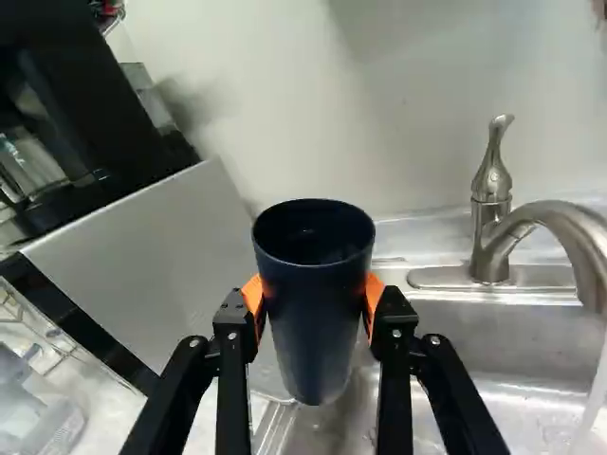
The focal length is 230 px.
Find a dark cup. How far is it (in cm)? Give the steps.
Location: (313, 244)
Endpoints: (313, 199), (313, 404)
Size in the image = 404 - 199 = 205 px
Real size ≈ 16.4 cm
Distance from the camera = focal length · real size / size in the image = 230 · 16.4 / 205 = 18.4 cm
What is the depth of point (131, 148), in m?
0.374
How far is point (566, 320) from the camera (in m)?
0.325
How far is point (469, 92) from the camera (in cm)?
34.6
